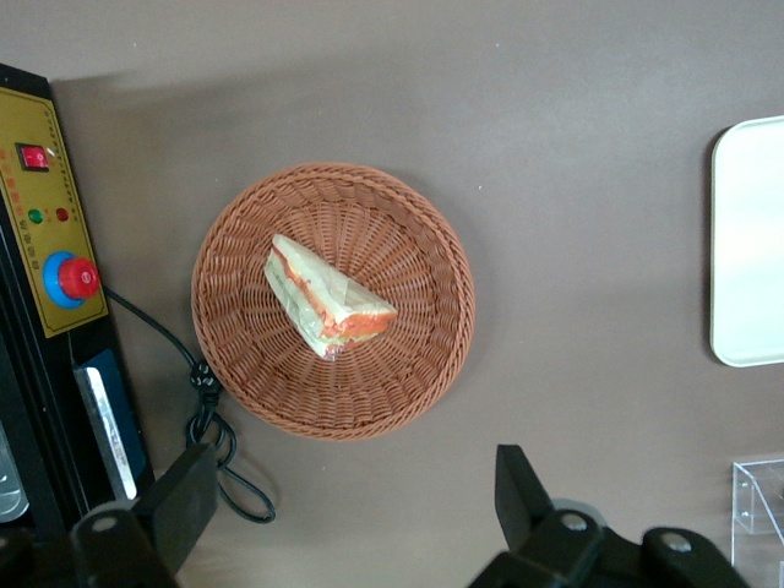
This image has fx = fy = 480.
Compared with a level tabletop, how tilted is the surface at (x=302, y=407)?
56 deg.
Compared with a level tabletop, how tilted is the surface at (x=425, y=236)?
61 deg.
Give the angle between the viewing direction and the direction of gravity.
12 deg.
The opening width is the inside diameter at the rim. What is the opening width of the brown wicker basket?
0.273 m.
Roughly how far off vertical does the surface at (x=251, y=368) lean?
36 deg.
